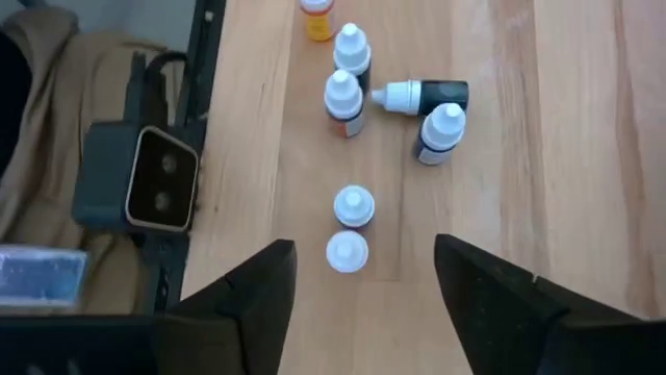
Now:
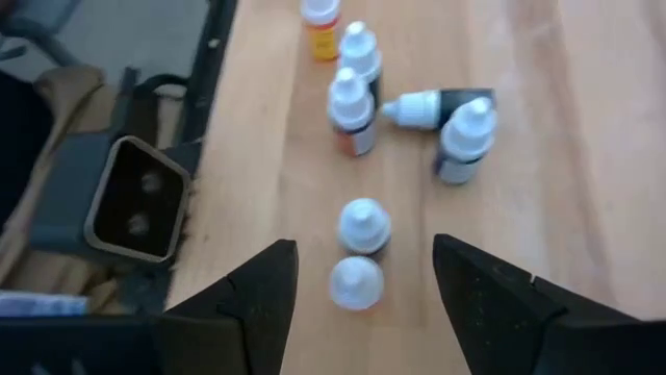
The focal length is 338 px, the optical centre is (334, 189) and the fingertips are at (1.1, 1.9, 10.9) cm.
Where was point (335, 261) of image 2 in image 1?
[329, 232]
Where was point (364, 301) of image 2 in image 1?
[354, 266]
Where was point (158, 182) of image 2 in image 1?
[174, 163]
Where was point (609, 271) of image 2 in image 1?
[546, 239]
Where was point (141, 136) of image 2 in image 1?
[159, 126]
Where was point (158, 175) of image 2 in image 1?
[174, 156]
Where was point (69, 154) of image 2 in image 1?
[98, 141]
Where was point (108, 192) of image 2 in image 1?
[136, 176]
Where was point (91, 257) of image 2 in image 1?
[126, 231]
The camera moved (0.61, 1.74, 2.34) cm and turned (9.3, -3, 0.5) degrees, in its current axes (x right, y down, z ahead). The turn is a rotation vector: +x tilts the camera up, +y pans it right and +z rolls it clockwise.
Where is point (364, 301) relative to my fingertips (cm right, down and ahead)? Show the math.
Match in image 1: (354, 266)
Lens distortion: small
Corrected for the turn = (354, 266) rotated by (-9.3, 3, -0.5) degrees = (374, 327)
Disparity in y = 327 - 301 = 26 px
Pixels from centre = 327 - 189 = 138 px
Depth = (focal length · move down - pixels from centre · move ahead) / disparity = (338 · 1.74 - 138 · 2.34) / 26 = (588.12 - 322.92) / 26 = 265.2 / 26 = 10.2 cm
Right of the camera = (x - centre x) · depth / focal length = (364 - 334) · 10.2 / 338 = 0.9 cm
Down from the camera = (y - centre y) · depth / focal length = (301 - 189) · 10.2 / 338 = 3.4 cm
Offset = (right, down, depth) - fingertips = (0.9, 3.4, 10.2) - (1.1, 1.9, 10.9) = (-0.2, 1.5, -0.7) cm
Would closing now pinch that exact spot? maybe
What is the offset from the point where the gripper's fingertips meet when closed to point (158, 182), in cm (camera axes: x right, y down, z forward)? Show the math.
Match in image 1: (174, 163)
Lens distortion: small
Corrected for the turn = (174, 163) rotated by (-9.3, 3, -0.5) degrees = (195, 219)
Disparity in x = 195 - 158 = 37 px
Pixels from centre = 195 - 334 = -139 px
Depth = (focal length · move right - pixels from centre · move ahead) / disparity = (338 · 0.61 - (-139) · 2.34) / 37 = (206.18 - (-325.26)) / 37 = 531.44 / 37 = 14.4 cm
Right of the camera = (x - centre x) · depth / focal length = (158 - 334) · 14.4 / 338 = -7.5 cm
Down from the camera = (y - centre y) · depth / focal length = (182 - 189) · 14.4 / 338 = -0.3 cm
Offset = (right, down, depth) - fingertips = (-7.5, -0.3, 14.4) - (1.1, 1.9, 10.9) = (-8.6, -2.2, 3.5) cm
Would closing now pinch that exact spot? no
